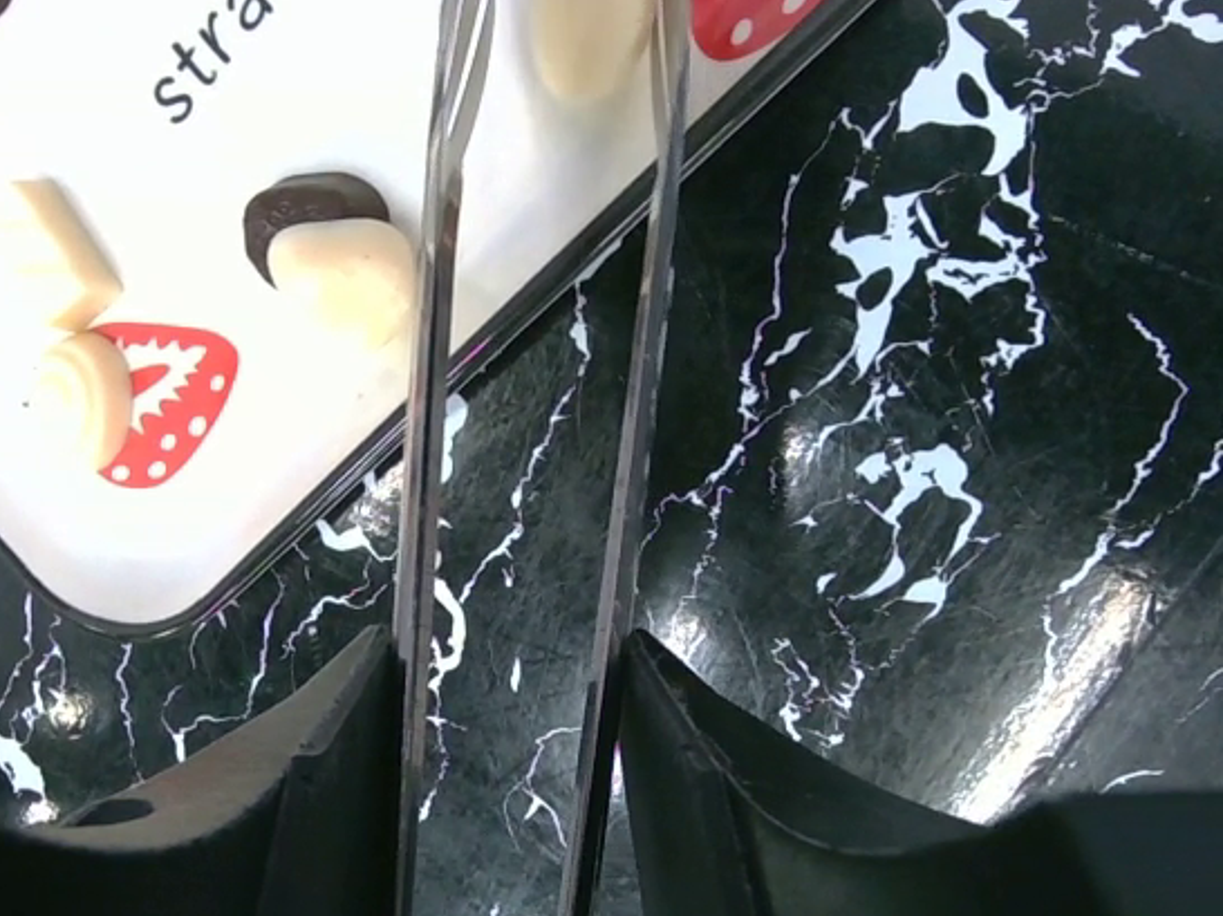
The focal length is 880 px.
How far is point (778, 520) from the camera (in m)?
0.22
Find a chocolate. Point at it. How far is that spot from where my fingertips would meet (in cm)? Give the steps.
Where the fingertips would meet: pixel (504, 648), depth ≈ 14.9 cm
Chocolate: pixel (314, 198), depth ≈ 21.0 cm
Forward = object depth - fingertip depth = 21.0 - 14.9 = 6.1 cm
Right of the fingertips ≈ -4.6 cm
Down from the fingertips ≈ -10.0 cm
Total distance = sqrt(forward^2 + right^2 + down^2) = sqrt(6.1^2 + (-4.6)^2 + (-10.0)^2) = 12.6 cm
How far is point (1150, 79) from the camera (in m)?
0.18
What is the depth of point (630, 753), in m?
0.12
